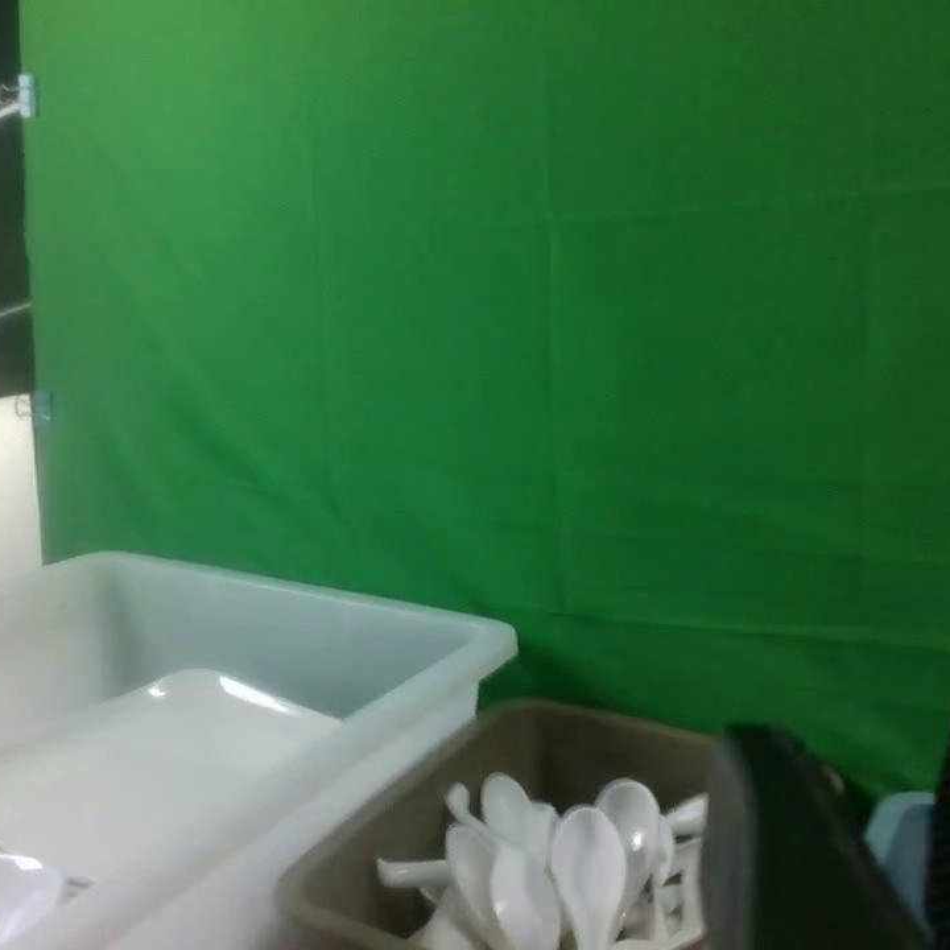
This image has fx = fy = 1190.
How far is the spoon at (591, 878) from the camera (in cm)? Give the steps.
Physical span ≈ 3.9 cm
Endpoints: (553, 878), (626, 878)
Apparent span = 626 - 553 = 73 px
Depth = focal length * physical span / apparent span = 1190 * 3.9 / 73 = 63.6 cm
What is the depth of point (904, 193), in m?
0.666
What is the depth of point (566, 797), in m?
0.824
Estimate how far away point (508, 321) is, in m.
0.802
